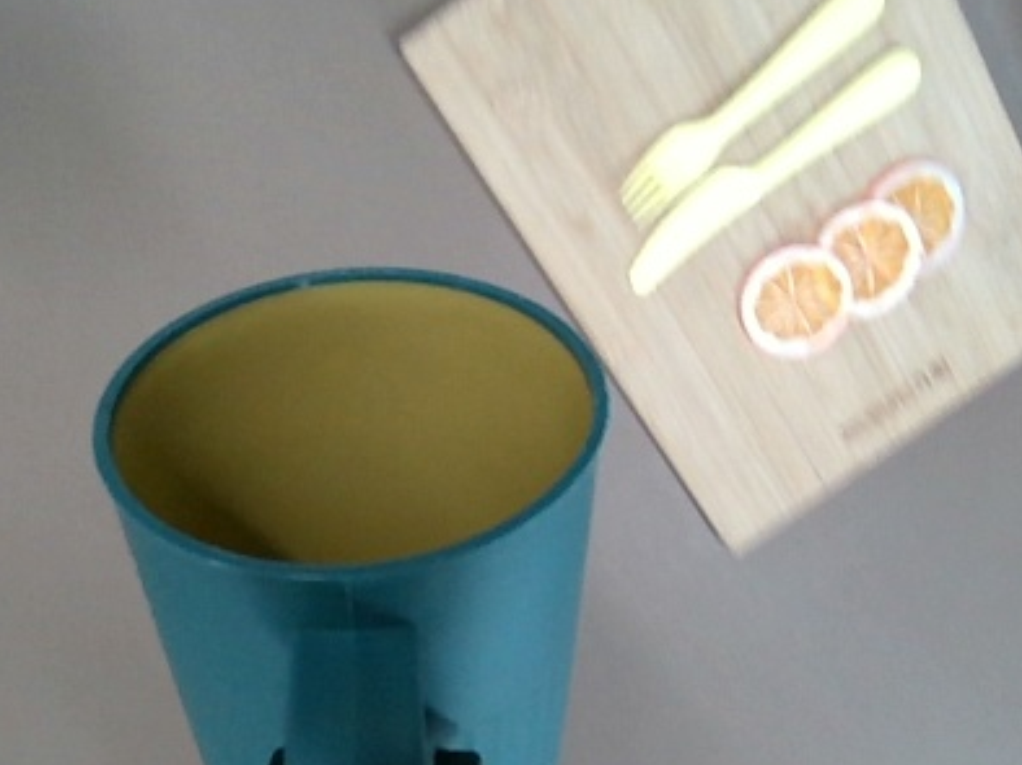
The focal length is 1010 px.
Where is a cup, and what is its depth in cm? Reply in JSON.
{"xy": [343, 457], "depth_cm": 20.0}
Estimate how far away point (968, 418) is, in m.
0.583
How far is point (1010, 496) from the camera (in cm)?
60.5
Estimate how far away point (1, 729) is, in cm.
57.2
